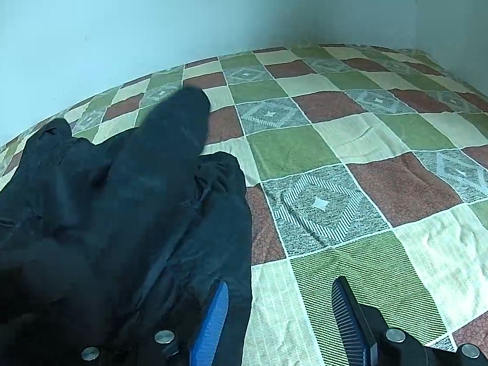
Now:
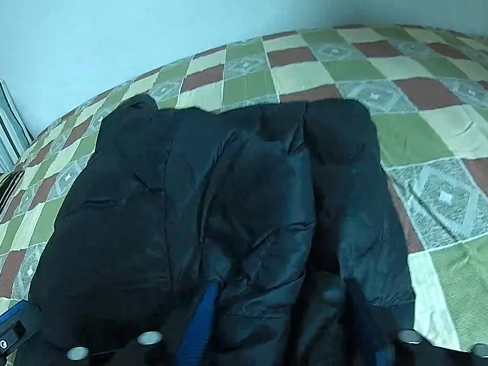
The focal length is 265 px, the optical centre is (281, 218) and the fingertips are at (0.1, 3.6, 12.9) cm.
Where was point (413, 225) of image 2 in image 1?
[278, 234]
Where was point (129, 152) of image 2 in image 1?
[31, 177]
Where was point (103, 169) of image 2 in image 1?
[11, 193]
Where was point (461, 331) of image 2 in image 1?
[324, 342]
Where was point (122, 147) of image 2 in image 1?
[29, 172]
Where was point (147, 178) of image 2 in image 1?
[34, 205]
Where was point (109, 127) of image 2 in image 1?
[26, 152]
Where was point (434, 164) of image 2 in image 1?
[315, 172]
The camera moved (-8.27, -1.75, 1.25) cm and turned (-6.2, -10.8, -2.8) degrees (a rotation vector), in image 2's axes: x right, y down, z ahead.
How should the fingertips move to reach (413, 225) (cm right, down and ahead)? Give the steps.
Match in image 1: (278, 234)
Lens distortion: too large to triangulate
Depth ≈ 23.0 cm
Right of the camera ≈ 12.5 cm
Down from the camera ≈ 0.6 cm
Offset = (right, down, depth) − fingertips = (12.5, 0.6, 23.0) − (0.1, 3.6, 12.9) = (12.4, -3.0, 10.1) cm
Would the fingertips close on that exact spot? no
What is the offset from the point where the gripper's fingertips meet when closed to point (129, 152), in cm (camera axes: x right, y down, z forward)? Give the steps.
Match in image 1: (31, 177)
Lens distortion: too large to triangulate
Depth ≈ 17.3 cm
Right of the camera ≈ -11.6 cm
Down from the camera ≈ -5.0 cm
Offset = (right, down, depth) − fingertips = (-11.6, -5.0, 17.3) − (0.1, 3.6, 12.9) = (-11.7, -8.6, 4.4) cm
Would the fingertips close on that exact spot? no
